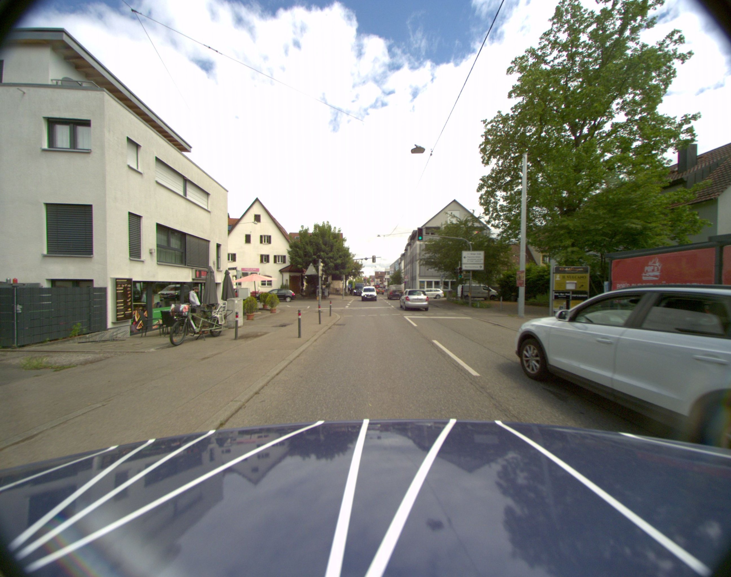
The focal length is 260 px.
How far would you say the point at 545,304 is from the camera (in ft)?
61.0

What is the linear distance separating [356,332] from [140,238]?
29.9 feet

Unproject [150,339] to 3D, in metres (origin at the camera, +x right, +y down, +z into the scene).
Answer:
(-7.97, 1.76, 9.44)

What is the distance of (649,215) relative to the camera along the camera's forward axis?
12756 millimetres

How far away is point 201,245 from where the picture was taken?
14.3 m

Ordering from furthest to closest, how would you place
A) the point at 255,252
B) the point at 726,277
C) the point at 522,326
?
the point at 255,252 → the point at 522,326 → the point at 726,277

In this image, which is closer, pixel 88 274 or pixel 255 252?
pixel 88 274

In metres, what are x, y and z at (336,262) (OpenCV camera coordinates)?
(-3.67, -3.45, 30.48)

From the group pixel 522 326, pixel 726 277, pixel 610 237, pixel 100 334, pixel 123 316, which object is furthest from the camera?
pixel 610 237

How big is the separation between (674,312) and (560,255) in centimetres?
1378

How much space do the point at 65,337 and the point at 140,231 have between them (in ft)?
14.8

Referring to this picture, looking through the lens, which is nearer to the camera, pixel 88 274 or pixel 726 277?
pixel 726 277

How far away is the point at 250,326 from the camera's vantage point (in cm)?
1135

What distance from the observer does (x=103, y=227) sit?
839cm

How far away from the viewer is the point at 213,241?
1541 centimetres

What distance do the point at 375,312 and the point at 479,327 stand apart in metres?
7.76

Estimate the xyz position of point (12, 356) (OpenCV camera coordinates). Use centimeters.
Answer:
(-832, 153, 602)

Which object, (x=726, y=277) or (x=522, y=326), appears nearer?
(x=726, y=277)

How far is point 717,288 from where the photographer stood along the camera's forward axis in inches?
248

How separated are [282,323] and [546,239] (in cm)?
1691

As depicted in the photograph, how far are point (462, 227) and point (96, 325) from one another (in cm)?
2326

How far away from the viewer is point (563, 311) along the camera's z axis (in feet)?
40.9

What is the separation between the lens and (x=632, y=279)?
877 cm
